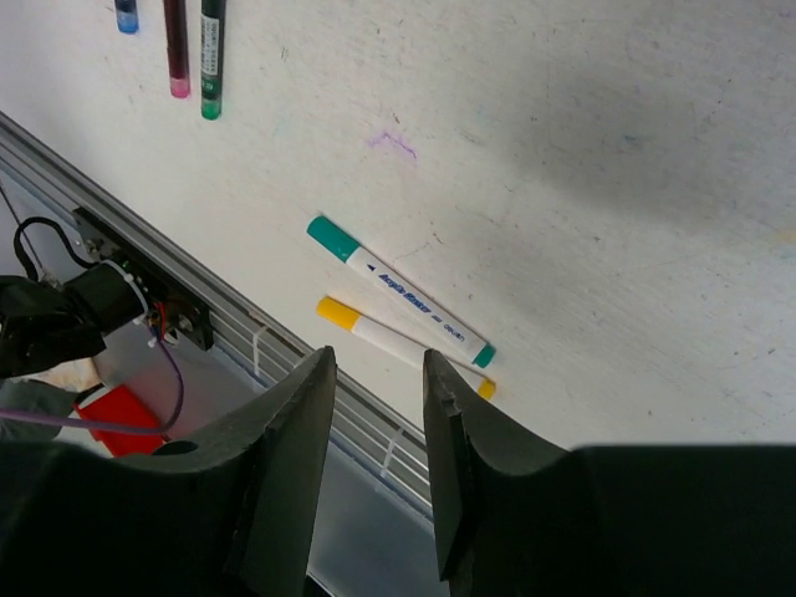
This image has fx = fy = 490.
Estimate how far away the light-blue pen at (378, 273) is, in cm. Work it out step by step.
Actual size: about 12.3 cm
Edge pixels: (312, 221), (490, 361)
Size in pixels = sqrt((490 - 312)^2 + (361 - 221)^2) = 226 px
Distance from the camera = focal length * actual size / size in pixels = 490 * 12.3 / 226 = 26.7 cm
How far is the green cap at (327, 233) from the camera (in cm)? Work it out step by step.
Actual size: about 2.9 cm
Edge pixels: (311, 221), (352, 253)
Size in pixels = sqrt((352 - 311)^2 + (253 - 221)^2) = 52 px
Distance from the camera = focal length * actual size / size in pixels = 490 * 2.9 / 52 = 27.3 cm
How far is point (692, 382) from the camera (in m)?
0.195
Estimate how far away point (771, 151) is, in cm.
13.9
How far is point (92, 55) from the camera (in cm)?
32.7
